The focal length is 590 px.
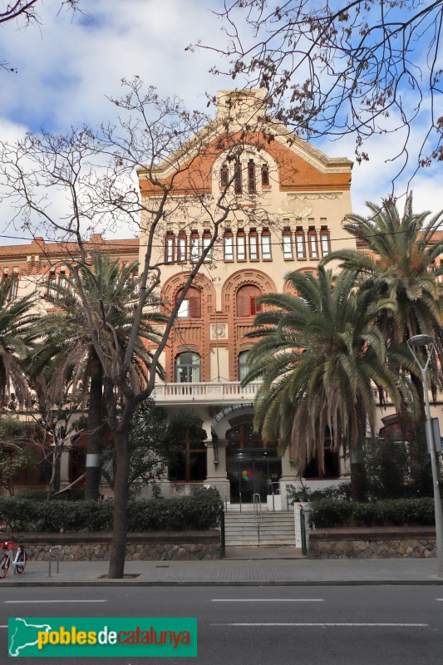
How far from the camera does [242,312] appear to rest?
33.8m

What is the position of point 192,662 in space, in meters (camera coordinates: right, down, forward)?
(-0.30, 3.35, 6.02)

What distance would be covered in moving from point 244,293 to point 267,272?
1760mm

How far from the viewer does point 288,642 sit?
6879 millimetres

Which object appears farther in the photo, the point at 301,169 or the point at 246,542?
the point at 301,169

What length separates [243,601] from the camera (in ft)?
34.2

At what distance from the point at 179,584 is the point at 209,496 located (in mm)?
5856

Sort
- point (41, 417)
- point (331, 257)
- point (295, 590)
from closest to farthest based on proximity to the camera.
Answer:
1. point (295, 590)
2. point (331, 257)
3. point (41, 417)

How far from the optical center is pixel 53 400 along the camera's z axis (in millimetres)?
23188

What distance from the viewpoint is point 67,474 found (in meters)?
32.3

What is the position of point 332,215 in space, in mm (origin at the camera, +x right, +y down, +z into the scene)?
(6530, -6846, 34750)

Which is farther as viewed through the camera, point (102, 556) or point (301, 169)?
point (301, 169)

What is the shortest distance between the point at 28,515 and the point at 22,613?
1140 centimetres

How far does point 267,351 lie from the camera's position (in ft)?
73.6

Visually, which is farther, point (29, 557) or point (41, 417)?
point (41, 417)

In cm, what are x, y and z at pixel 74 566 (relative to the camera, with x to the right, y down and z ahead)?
(-432, 688, 1742)

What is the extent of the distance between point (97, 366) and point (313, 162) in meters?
20.0

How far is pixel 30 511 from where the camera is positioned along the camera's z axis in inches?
775

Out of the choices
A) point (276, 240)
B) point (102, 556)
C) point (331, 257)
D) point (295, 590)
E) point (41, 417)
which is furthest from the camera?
point (276, 240)

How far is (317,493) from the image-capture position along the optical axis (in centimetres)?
2273

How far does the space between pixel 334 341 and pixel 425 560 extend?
7.52 metres

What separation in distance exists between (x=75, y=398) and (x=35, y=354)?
4.47 m

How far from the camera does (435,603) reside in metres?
9.74
